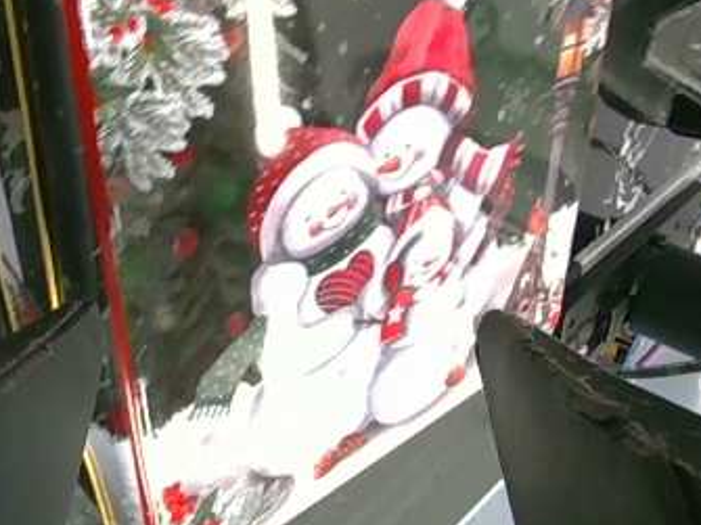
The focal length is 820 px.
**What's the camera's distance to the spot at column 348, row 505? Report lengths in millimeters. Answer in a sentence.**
That's 380 millimetres.

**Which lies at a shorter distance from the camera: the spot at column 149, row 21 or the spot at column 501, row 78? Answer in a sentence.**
The spot at column 149, row 21 is the nearer one.

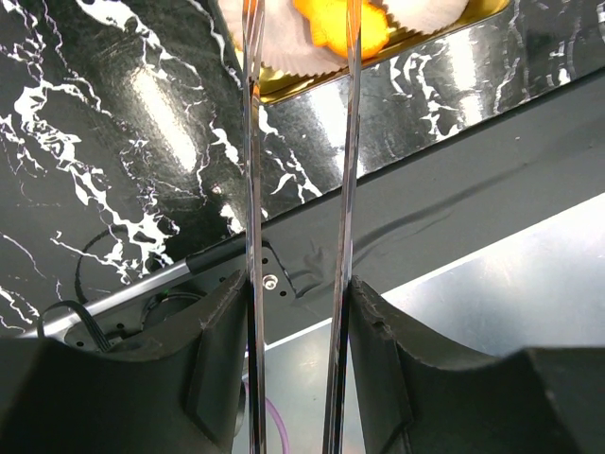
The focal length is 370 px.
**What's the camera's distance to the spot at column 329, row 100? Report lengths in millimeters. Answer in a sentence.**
That's 278 millimetres.

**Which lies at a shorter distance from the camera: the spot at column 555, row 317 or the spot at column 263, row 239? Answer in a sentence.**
The spot at column 263, row 239 is the nearer one.

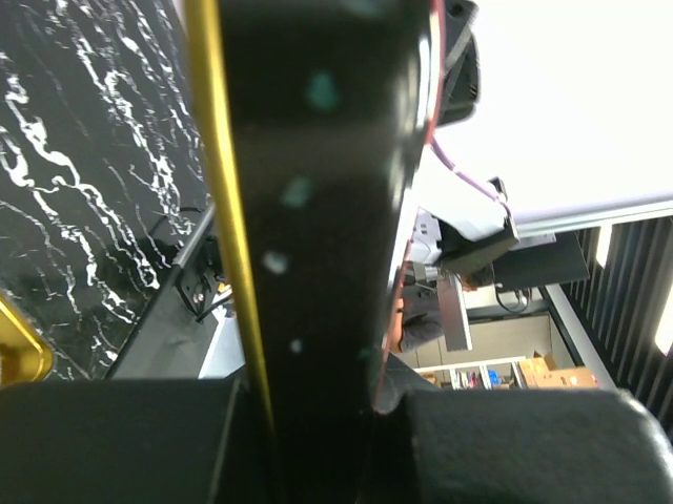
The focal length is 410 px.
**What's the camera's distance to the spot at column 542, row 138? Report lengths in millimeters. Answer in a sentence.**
That's 822 millimetres.

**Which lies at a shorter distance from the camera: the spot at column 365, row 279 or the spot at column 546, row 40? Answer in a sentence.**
The spot at column 365, row 279 is the nearer one.

